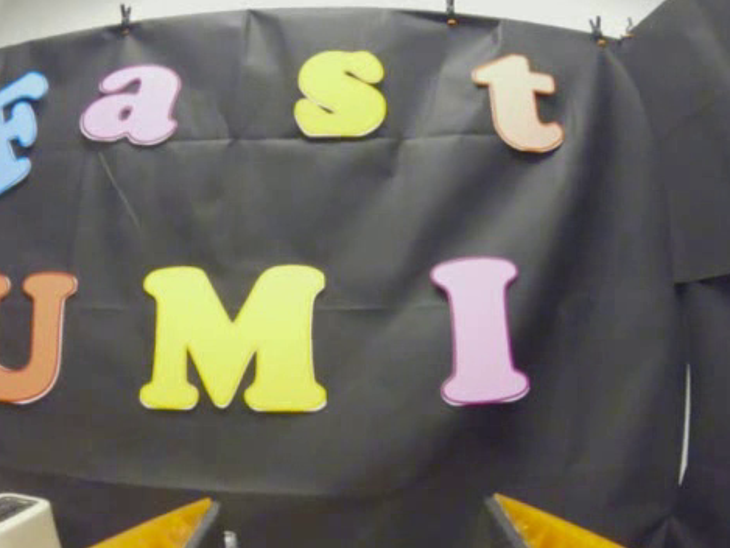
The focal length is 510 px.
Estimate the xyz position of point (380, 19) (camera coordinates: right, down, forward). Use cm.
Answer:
(4.5, -73.8, 113.2)

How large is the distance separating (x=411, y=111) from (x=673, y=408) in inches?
36.01

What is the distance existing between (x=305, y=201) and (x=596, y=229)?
1.995 ft

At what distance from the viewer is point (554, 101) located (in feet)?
3.496

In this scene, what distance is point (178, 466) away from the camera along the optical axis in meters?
0.857

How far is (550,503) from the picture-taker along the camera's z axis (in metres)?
0.845

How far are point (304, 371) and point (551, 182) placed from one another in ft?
2.188

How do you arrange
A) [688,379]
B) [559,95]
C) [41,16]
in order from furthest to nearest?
[41,16], [559,95], [688,379]

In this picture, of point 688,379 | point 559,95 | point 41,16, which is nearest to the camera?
point 688,379

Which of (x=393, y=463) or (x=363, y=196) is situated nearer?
(x=393, y=463)

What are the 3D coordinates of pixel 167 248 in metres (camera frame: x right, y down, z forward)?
(-0.395, -0.064, 0.958)

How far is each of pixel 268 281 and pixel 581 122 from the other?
79.8 centimetres

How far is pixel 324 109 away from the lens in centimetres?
105.9

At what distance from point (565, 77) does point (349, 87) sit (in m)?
0.532

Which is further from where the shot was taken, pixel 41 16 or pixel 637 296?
pixel 41 16

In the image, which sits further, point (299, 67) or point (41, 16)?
point (41, 16)

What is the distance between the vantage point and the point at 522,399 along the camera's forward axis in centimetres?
90.4

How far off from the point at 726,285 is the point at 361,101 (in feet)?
2.848

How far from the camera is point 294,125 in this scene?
3.448 feet

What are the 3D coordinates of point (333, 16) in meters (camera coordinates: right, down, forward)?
(-0.072, -0.748, 1.127)

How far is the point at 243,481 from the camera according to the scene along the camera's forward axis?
2.828 feet

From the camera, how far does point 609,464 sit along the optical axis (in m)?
0.849

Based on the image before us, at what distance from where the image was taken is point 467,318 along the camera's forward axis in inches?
36.99
